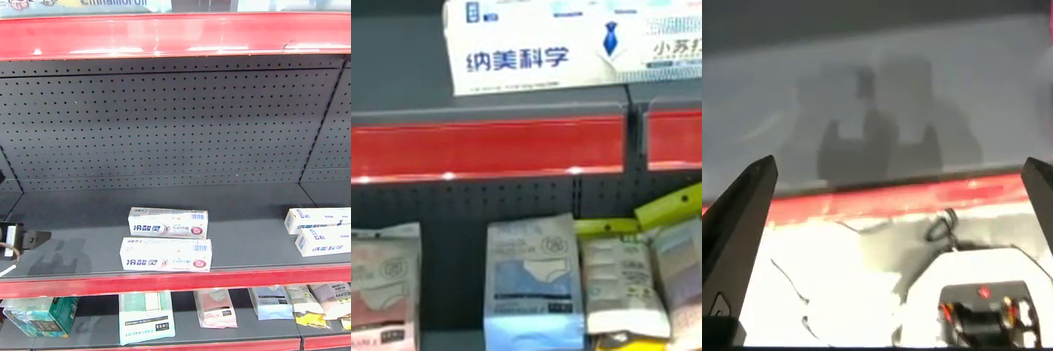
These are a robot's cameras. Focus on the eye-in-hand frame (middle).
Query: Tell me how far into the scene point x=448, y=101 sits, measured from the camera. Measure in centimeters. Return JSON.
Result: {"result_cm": 42.5}
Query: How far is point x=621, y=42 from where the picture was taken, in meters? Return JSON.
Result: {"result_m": 0.410}
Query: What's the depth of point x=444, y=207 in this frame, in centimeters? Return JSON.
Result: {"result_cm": 86.8}
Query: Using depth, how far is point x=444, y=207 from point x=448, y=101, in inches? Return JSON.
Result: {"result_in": 18.0}
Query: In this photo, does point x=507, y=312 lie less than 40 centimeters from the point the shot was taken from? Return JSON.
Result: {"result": false}
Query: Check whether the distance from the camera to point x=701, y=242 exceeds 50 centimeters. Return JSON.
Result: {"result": true}
